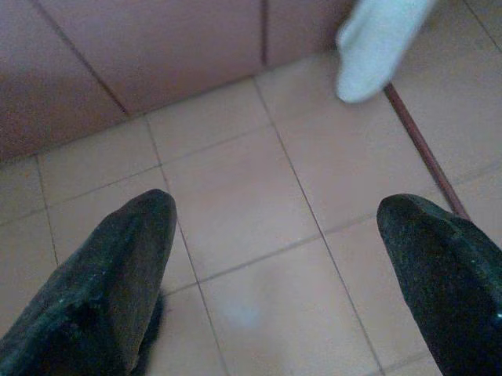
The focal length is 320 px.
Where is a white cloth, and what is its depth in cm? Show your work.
Position in the image: (377, 46)
Endpoints: (344, 22), (401, 57)
Apparent size = √((401 − 344)² + (57 − 22)²) = 67 px
Physical size ≈ 13.6 cm
Depth = focal length × physical size ÷ apparent size = 320 × 13.6 ÷ 67 = 65.0 cm
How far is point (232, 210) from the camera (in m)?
0.735
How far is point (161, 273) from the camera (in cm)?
9.0
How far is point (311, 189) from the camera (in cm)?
73.4
